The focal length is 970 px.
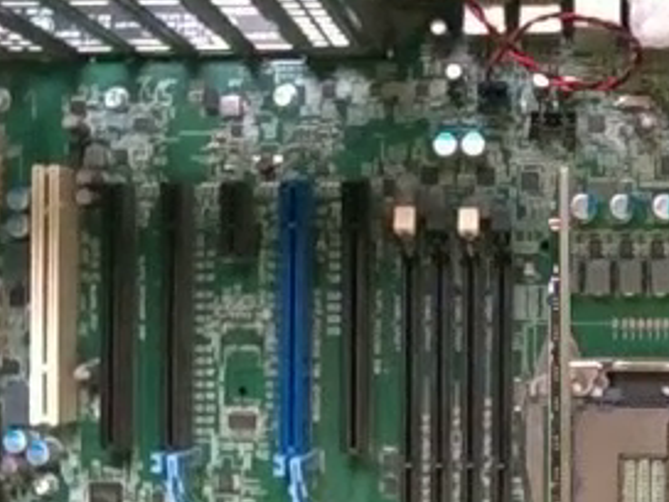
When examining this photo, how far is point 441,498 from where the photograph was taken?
12.46 inches

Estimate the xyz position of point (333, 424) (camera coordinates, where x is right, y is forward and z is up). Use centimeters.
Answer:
(0.0, 32.9, -5.9)

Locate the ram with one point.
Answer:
(559, 387)

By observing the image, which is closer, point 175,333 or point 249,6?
point 249,6

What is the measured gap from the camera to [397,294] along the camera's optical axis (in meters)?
0.328

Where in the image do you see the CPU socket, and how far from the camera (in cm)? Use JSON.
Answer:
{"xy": [650, 476], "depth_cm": 30.5}

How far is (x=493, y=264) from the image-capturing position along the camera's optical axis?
320mm

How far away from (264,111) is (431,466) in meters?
0.133

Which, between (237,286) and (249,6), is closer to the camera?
(249,6)

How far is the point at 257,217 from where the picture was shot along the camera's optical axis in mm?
340

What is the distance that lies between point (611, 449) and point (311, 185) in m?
0.134

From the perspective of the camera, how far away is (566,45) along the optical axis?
1.055ft

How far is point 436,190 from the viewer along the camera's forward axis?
32.7 cm

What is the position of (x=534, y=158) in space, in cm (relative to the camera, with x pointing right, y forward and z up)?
(6.7, 32.2, 3.1)

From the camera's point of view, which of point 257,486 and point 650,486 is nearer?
point 650,486

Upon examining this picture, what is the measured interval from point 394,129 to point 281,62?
0.149ft

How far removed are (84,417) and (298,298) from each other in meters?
0.088

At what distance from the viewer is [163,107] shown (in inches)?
13.77

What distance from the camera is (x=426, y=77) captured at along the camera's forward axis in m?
0.332
